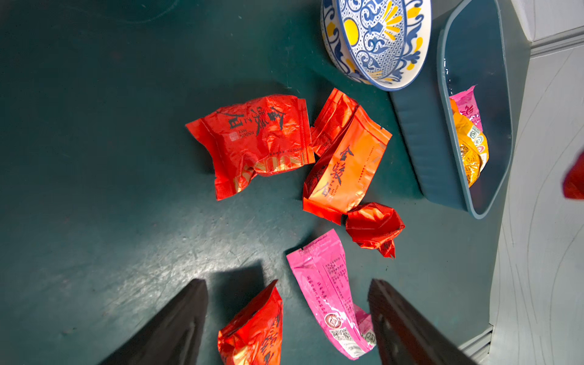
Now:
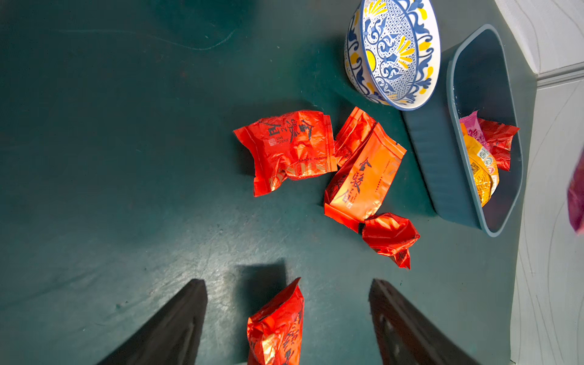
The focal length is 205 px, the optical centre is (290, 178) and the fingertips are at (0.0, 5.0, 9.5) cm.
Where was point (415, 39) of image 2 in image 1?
[404, 4]
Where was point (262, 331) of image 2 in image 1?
[234, 345]
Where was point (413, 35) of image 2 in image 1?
[401, 0]
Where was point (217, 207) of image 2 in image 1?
[176, 212]
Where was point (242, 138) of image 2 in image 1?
[197, 133]
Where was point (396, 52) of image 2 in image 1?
[382, 20]
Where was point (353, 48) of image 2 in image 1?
[329, 17]
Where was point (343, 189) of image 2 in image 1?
[323, 182]
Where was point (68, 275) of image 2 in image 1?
out of view
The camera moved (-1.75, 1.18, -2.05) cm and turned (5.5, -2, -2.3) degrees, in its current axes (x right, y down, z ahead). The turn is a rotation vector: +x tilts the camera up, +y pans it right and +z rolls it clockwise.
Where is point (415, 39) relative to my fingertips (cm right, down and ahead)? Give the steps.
In image 1: (404, 4)
Lens distortion: small
With the camera's turn undone = (404, 4) rotated by (-5.5, 2, 2.3) degrees = (411, 37)
Parallax in x = 411 − 415 = -4 px, too small to triangulate
Depth ≈ 22.1 cm
Right of the camera ≈ 13.6 cm
Down from the camera ≈ -14.1 cm
Offset = (right, down, depth) − fingertips = (13.6, -14.1, 22.1) − (0.0, 5.0, 9.5) = (13.6, -19.1, 12.6) cm
Between the fingers? no
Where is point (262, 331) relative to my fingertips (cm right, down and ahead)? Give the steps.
In image 1: (234, 345)
Lens distortion: small
With the camera's turn undone = (234, 345) rotated by (-5.5, 2, 2.3) degrees = (229, 376)
Parallax in y = 376 − 331 = 45 px
Pixels from centre = 376 − 178 = 198 px
Depth = (focal length × move down − pixels from centre × move ahead) / parallax = (205 × 1.18 − 198 × (-2.05)) / 45 = (241.9 − (-405.9)) / 45 = 647.8 / 45 = 14.4 cm
Right of the camera ≈ -1.9 cm
Down from the camera ≈ 10.1 cm
Offset = (right, down, depth) − fingertips = (-1.9, 10.1, 14.4) − (0.0, 5.0, 9.5) = (-1.9, 5.1, 4.9) cm
Between the fingers? no
